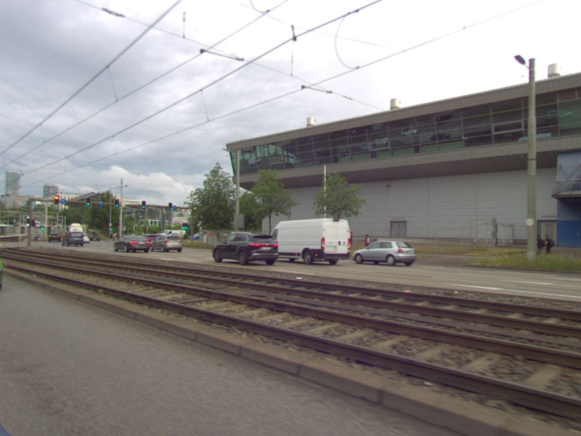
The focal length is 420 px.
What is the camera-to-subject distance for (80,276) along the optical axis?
1724 cm

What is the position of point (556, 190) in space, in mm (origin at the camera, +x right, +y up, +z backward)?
(27136, 2742, -40609)

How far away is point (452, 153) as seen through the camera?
145 feet

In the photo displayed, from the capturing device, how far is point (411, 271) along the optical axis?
20.1 meters

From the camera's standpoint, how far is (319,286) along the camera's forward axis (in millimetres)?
11768

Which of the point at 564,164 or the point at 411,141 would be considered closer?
the point at 564,164

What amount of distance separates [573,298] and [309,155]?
4993 centimetres

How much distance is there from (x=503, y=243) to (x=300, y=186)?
31870 millimetres

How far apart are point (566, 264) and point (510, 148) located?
22509 millimetres

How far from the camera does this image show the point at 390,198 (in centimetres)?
5419

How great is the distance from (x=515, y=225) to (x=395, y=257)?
2769 centimetres

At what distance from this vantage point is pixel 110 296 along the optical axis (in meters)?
10.8

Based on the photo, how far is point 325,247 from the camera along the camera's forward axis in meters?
21.6

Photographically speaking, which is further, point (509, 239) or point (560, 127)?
point (509, 239)

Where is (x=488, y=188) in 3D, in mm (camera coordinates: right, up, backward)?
(22207, 3169, -45332)

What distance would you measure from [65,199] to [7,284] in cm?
4236

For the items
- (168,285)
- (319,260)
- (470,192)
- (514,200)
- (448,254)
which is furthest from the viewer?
(470,192)

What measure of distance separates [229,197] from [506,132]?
1333 inches

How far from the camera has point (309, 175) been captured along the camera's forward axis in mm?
58927

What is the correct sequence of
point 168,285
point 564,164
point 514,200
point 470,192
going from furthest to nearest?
point 470,192 > point 514,200 > point 564,164 > point 168,285

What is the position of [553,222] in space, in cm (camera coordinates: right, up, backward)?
(2687, -39, -4064)

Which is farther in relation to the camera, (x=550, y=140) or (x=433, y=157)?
(x=433, y=157)

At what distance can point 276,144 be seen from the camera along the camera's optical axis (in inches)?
2433
